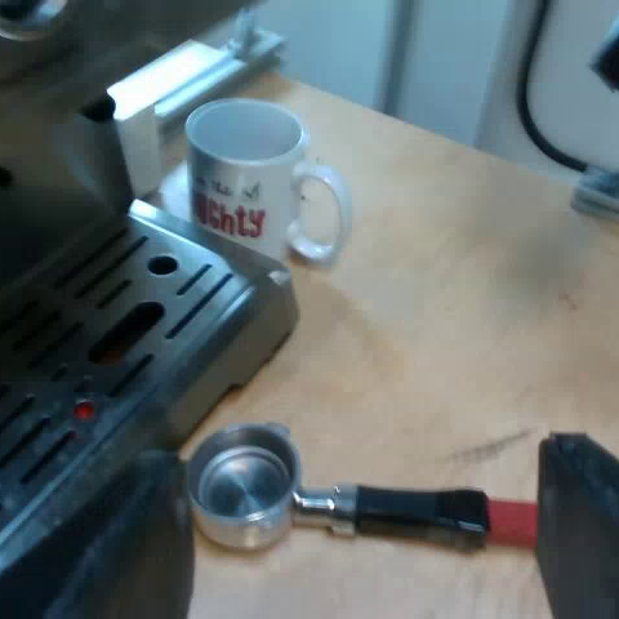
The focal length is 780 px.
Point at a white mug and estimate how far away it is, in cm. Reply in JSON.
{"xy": [252, 174], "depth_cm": 51.0}
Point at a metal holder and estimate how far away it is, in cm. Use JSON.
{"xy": [241, 484], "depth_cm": 42.2}
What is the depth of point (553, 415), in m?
0.505
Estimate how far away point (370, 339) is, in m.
0.535
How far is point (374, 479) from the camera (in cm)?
45.5
